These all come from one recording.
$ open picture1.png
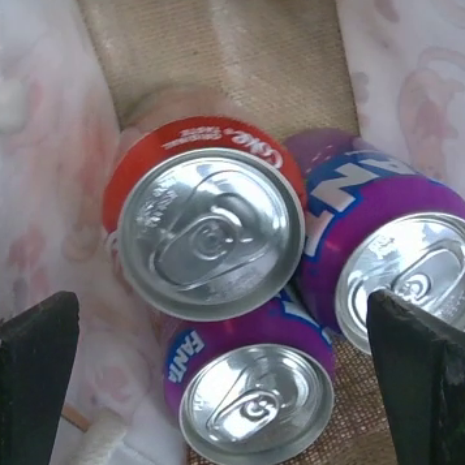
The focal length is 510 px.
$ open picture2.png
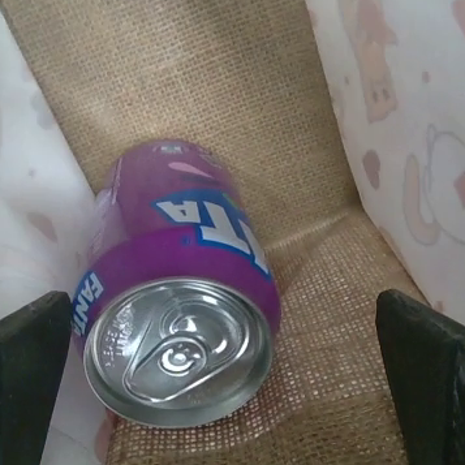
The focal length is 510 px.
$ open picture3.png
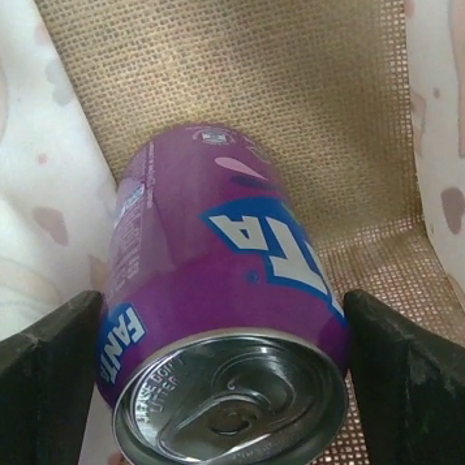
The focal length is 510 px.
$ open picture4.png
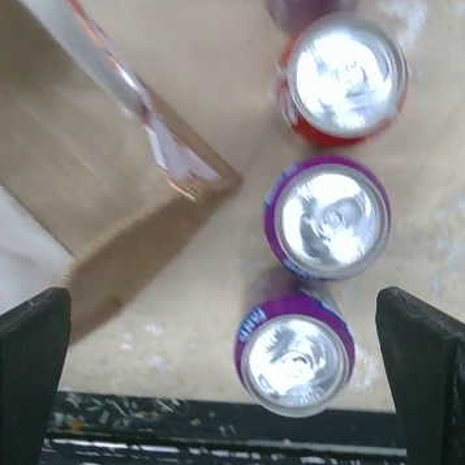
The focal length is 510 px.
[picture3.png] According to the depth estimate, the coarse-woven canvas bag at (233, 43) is 18.0 cm from the camera.
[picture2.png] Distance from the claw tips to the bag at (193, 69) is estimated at 11.5 cm.
